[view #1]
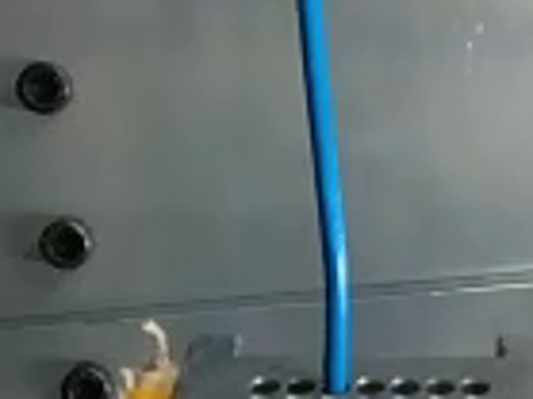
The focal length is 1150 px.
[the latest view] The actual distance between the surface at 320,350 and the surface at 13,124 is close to 3 inches.
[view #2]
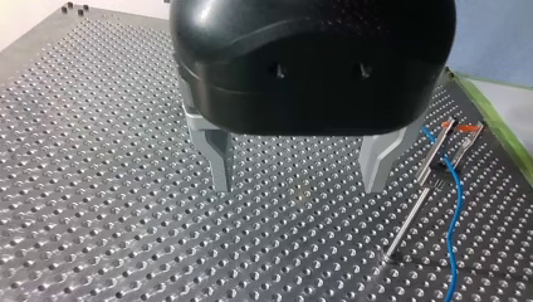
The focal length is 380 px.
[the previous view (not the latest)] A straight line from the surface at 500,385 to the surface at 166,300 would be 5 inches long.
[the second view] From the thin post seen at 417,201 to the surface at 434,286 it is 4 inches.
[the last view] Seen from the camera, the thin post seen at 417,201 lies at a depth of 14 inches.
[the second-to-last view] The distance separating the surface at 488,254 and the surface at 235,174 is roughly 2 inches.
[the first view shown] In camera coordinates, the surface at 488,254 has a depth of 9 inches.
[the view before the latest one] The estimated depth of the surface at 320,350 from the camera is 9 inches.
